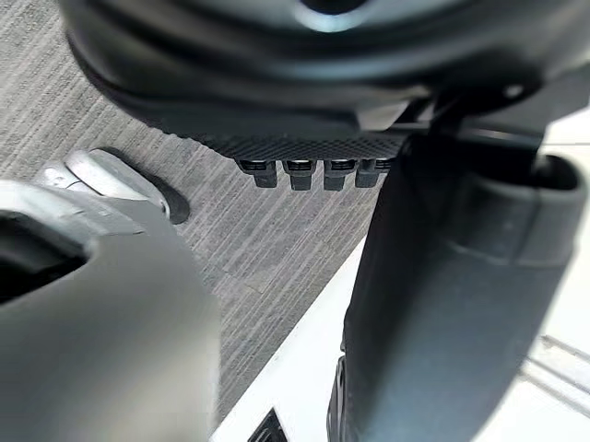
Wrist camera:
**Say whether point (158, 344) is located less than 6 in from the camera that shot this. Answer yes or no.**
yes

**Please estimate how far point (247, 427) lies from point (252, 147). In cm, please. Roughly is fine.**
About 83 cm, straight-line.

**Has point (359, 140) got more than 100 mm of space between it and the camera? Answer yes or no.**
no

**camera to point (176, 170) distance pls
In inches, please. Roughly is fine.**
Maybe 23 in.

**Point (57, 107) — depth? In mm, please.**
Roughly 486 mm from the viewpoint.

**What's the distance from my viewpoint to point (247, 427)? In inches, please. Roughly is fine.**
Roughly 28 in from the viewpoint.

